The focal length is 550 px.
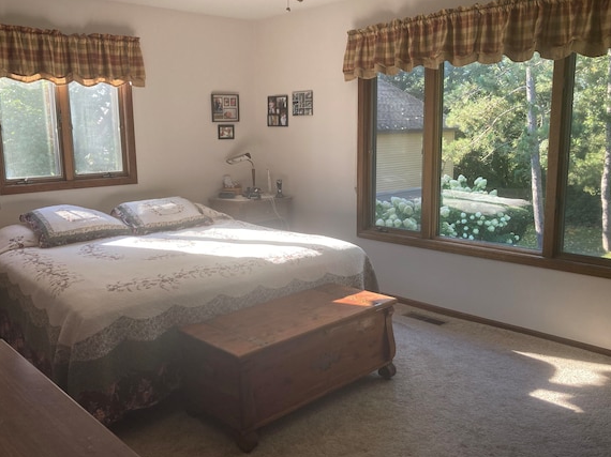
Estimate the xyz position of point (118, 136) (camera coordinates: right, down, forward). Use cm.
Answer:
(-152, -75, 445)

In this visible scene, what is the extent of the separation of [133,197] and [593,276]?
3.41 m

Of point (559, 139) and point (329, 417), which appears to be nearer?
point (329, 417)

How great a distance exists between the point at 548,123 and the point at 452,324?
4.86 ft

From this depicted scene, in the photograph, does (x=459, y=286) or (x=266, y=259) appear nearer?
(x=266, y=259)

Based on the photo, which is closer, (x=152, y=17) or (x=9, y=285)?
(x=9, y=285)

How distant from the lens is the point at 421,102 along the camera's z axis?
4.13 metres

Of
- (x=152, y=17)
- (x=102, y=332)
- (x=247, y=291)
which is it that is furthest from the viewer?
(x=152, y=17)

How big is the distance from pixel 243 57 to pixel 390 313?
10.4 ft

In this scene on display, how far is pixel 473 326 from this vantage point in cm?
387

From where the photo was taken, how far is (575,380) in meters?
3.07

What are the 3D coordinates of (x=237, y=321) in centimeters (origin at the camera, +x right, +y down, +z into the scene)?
(-33, 46, 271)

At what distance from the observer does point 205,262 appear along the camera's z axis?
3069 millimetres

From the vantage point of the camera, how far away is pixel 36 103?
401cm

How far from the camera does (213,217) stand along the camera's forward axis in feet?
14.7

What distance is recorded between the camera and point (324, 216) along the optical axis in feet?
16.2

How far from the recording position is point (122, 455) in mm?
1105

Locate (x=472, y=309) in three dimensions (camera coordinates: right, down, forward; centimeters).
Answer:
(119, 58, 399)

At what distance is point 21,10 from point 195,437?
3161mm

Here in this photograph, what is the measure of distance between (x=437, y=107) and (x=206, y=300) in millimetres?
2285

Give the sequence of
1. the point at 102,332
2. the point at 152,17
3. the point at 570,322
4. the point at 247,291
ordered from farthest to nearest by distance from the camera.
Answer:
the point at 152,17, the point at 570,322, the point at 247,291, the point at 102,332

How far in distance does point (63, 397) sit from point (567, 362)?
2915mm

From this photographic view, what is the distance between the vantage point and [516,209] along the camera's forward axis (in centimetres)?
378
